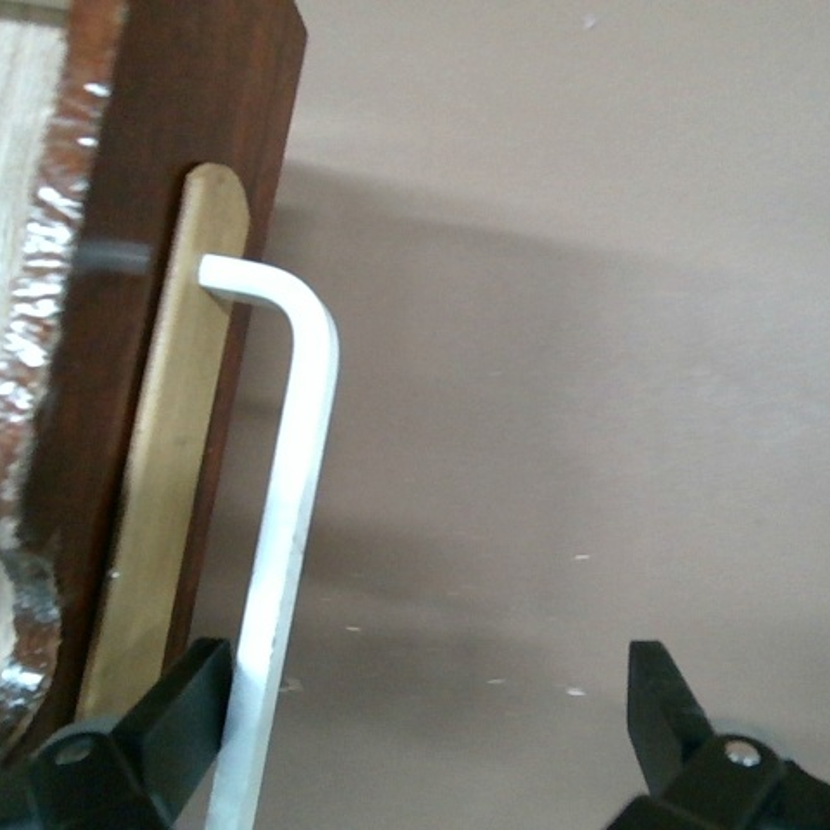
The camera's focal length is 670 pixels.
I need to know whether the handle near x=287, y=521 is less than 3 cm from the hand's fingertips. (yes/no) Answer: No.
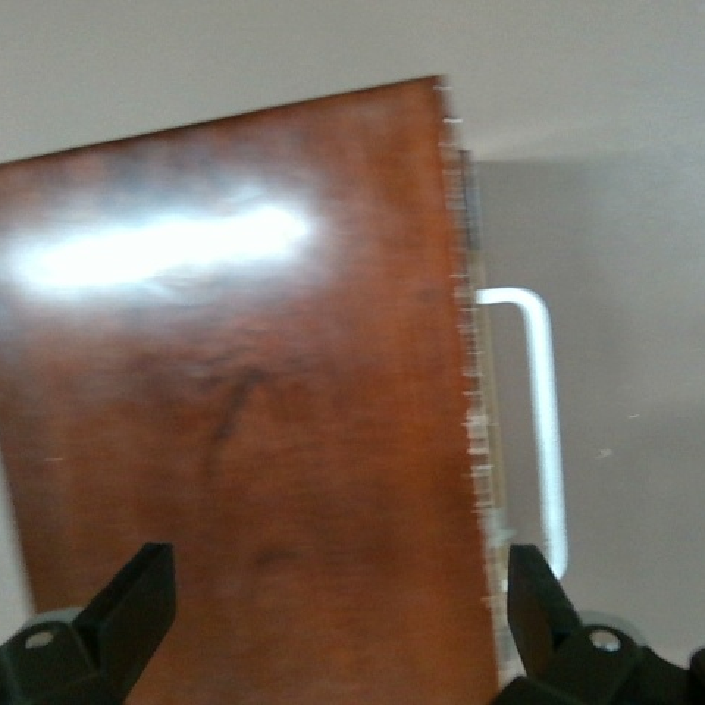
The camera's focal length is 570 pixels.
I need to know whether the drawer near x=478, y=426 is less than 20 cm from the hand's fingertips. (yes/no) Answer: Yes.
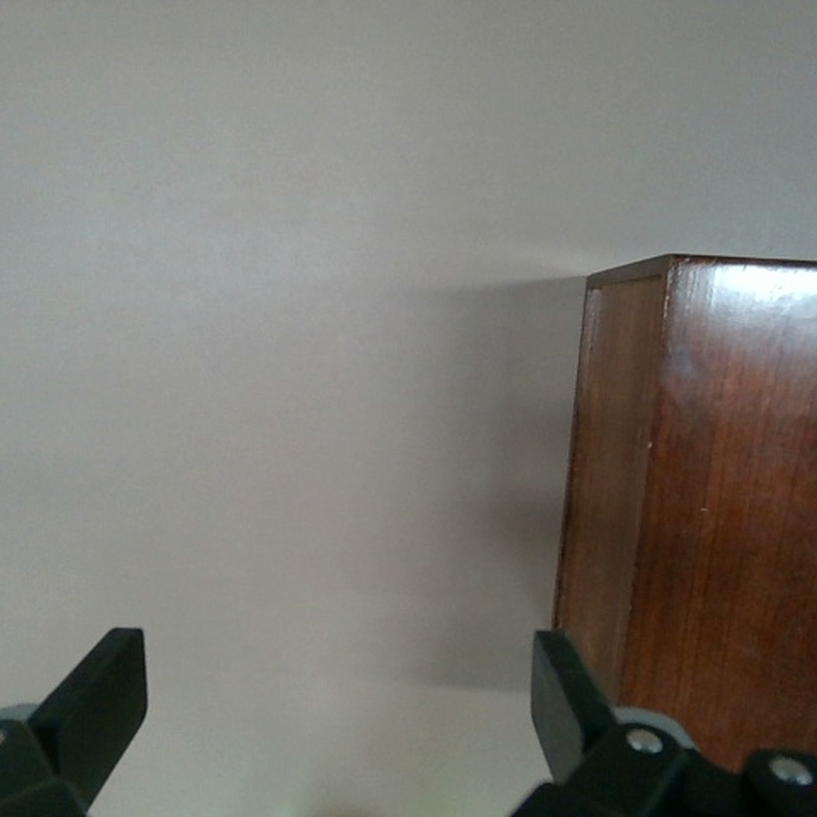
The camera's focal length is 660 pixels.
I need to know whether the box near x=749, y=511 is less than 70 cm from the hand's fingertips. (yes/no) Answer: Yes.
